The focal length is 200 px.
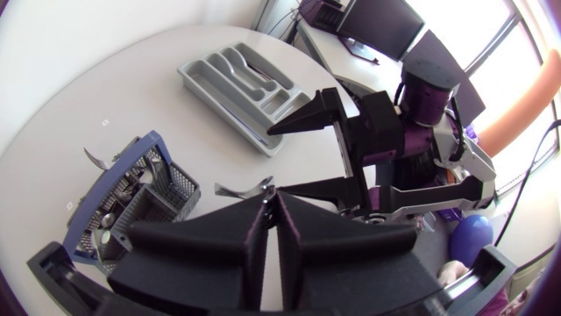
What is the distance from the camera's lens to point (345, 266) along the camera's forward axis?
0.038 meters

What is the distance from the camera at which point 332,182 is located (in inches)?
7.71

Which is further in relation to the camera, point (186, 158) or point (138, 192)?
point (186, 158)

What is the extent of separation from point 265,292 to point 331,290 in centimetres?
41.5

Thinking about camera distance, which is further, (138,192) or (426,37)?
(426,37)

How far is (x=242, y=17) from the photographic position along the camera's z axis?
103.6cm

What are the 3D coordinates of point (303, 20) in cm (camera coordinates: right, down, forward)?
(21.4, -83.2, 115.8)

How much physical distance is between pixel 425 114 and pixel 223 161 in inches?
16.23

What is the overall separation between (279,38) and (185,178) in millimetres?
1414

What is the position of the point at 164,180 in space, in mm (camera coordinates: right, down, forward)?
(-200, 69, 326)

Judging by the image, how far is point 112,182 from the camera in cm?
16.1

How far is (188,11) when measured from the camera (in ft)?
2.211

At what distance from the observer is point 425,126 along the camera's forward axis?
18.4cm

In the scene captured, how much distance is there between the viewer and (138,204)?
0.850 feet

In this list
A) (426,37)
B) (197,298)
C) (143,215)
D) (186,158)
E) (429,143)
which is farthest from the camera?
(426,37)

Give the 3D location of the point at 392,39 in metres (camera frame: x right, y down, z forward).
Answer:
(0.844, -0.726, 1.076)

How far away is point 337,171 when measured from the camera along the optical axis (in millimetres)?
570

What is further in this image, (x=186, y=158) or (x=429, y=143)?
(x=186, y=158)

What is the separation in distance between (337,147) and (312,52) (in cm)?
70.6

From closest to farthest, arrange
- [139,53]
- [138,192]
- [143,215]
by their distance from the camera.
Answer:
[138,192] → [143,215] → [139,53]

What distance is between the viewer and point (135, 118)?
422mm

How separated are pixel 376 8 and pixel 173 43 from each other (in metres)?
1.097

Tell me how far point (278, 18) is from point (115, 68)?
1.195 meters
